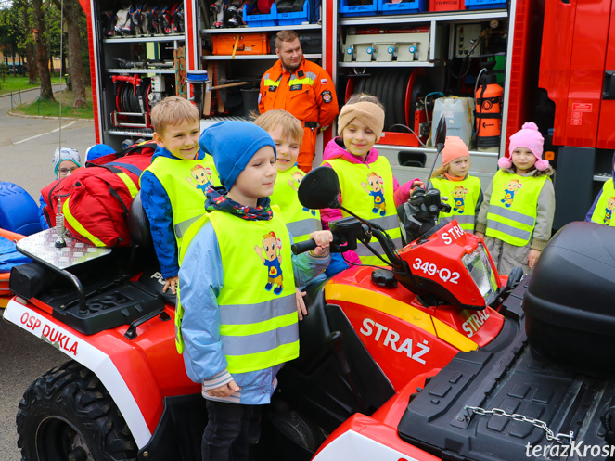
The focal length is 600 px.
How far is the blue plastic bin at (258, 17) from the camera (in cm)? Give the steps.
Edges: (242, 15), (277, 15)
Actual span ≈ 34.7 cm
Span in pixels = 277 - 242 = 35 px
Depth = focal length × actual span / span in pixels = 600 × 34.7 / 35 = 594.9 cm
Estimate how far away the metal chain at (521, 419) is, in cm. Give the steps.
Edges: (464, 408), (574, 438)
Actual span ≈ 26.7 cm
Span in pixels = √((574 - 464)² + (438 - 408)²) = 114 px
Depth = focal length × actual span / span in pixels = 600 × 26.7 / 114 = 140.5 cm
